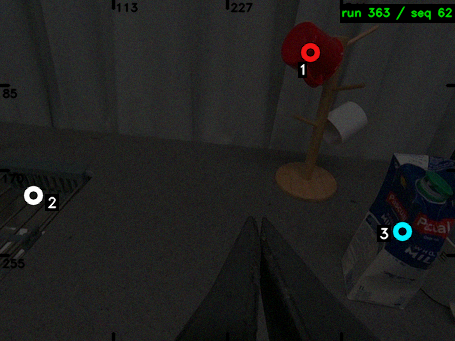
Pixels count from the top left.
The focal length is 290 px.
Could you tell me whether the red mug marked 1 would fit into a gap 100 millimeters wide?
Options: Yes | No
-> Yes
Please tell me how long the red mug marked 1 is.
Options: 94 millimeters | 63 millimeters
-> 94 millimeters
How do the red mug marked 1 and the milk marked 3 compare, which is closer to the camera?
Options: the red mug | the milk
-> the milk
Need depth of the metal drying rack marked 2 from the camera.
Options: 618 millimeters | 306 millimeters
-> 618 millimeters
